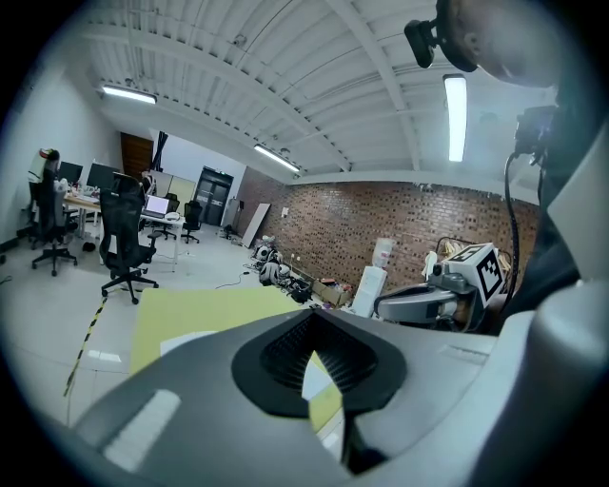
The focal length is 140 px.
Prompt: Compute the depth of pixel 319,175 in camera coordinates. Reply in plain English.
Response: Along the camera's viewing axis, pixel 319,175 is 12.1 ft out.

Prompt: Who is nearer to the camera, pixel 224,281 or pixel 334,139? Reply in plain English.
Response: Of pixel 224,281 and pixel 334,139, the shallower in depth is pixel 224,281.

Prompt: Can you tell how far pixel 286,153 is from the camera? Reply in plain English.
Response: Looking through the camera, pixel 286,153 is about 11.0 ft away.

Prompt: If I'm looking through this camera, how far away is pixel 382,289? Reply in plain English.
Response: The camera is separated from pixel 382,289 by 7.3 ft.

Prompt: Checking: how far is pixel 188,254 from my camera right now? Reply in plain English.
Response: Seen from the camera, pixel 188,254 lies at a depth of 8.0 ft.

Prompt: Depth reading at pixel 379,174? Reply in plain English.
Response: From the lens, pixel 379,174 is about 8.4 ft away.

